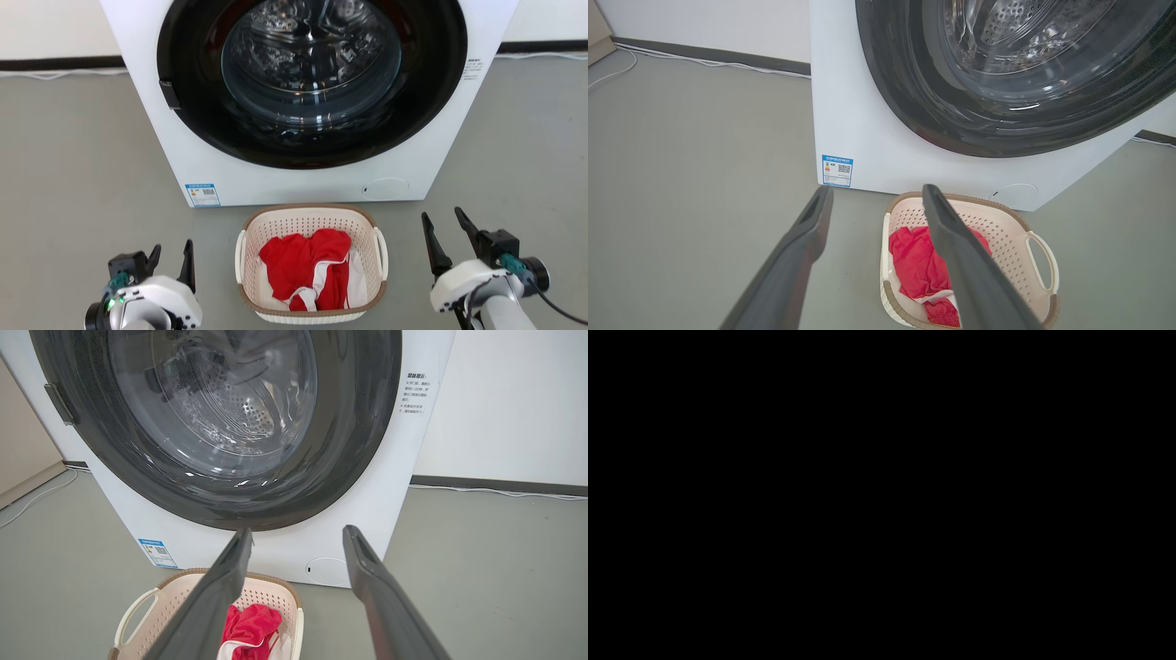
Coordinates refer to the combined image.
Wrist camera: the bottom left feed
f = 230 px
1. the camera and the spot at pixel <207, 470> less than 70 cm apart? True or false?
true
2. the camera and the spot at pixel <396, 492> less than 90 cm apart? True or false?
true
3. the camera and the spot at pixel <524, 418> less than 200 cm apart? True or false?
true
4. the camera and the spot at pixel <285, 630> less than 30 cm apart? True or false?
false
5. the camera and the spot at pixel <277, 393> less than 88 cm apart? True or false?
true
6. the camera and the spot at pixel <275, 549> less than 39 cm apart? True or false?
false
